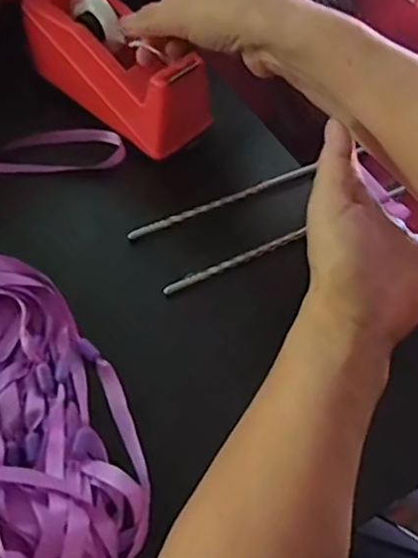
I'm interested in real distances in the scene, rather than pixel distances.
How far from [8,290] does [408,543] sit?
0.43 metres

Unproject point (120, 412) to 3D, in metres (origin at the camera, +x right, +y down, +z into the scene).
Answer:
(-0.048, 0.073, 0.332)

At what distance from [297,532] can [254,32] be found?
0.880 ft

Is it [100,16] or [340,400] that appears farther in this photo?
[100,16]

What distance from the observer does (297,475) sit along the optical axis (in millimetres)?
274

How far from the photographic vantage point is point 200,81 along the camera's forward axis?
425 mm

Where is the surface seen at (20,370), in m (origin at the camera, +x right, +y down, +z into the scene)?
(-0.105, 0.051, 0.336)

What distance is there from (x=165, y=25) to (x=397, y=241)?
20.1cm

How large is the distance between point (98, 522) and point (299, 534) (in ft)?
0.31

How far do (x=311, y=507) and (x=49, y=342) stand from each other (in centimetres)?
17.2

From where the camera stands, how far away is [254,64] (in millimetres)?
382

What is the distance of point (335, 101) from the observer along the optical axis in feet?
1.17

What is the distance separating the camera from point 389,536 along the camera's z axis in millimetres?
552

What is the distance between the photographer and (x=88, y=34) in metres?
0.43

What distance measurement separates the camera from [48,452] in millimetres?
307

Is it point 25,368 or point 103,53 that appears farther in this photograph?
point 103,53

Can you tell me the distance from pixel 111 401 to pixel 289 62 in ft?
0.73

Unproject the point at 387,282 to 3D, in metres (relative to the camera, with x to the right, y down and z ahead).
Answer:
(0.094, 0.002, 0.324)

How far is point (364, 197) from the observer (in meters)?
0.34

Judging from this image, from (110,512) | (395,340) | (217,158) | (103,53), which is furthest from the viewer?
(217,158)

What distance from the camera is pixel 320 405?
29.6cm

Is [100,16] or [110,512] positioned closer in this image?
[110,512]

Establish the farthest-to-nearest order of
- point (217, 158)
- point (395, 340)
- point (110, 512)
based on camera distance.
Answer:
point (217, 158) → point (395, 340) → point (110, 512)
